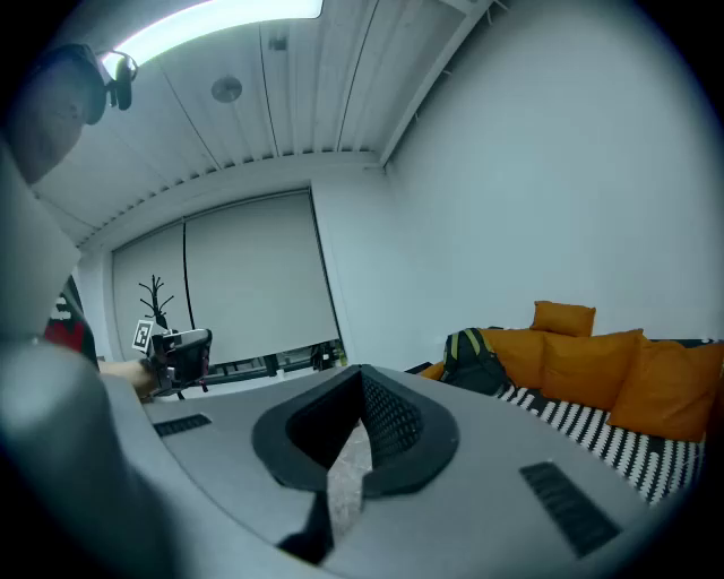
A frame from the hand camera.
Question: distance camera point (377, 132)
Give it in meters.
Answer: 1.470m.

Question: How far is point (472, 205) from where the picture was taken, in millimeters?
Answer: 1063mm.

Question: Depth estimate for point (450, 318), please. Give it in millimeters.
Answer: 1477mm.

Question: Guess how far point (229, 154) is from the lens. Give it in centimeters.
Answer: 119.2cm.

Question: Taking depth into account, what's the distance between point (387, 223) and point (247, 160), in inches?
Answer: 67.7in.

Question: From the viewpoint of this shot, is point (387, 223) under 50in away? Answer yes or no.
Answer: No.

